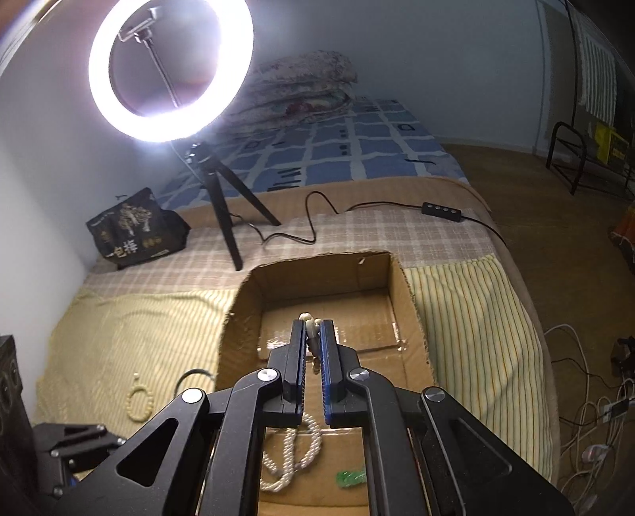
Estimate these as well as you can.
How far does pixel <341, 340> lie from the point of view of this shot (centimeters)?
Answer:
25.1 centimetres
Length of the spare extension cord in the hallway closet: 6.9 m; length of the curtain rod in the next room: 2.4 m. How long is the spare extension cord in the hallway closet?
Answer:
The spare extension cord is 6.9 m long.
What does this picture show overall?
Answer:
A black two-jawed gripper reaches over an open cardboard box on a bed covered with patterned cloths, with a lit ring light on a tripod behind it.
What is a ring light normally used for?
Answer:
It gives even lighting for taking photos or recording video.
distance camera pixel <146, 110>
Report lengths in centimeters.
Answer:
23.1 centimetres
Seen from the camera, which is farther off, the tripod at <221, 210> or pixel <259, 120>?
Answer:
Pixel <259, 120>
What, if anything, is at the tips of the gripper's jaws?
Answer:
A small pale, rounded object is at the tips of the jaws.
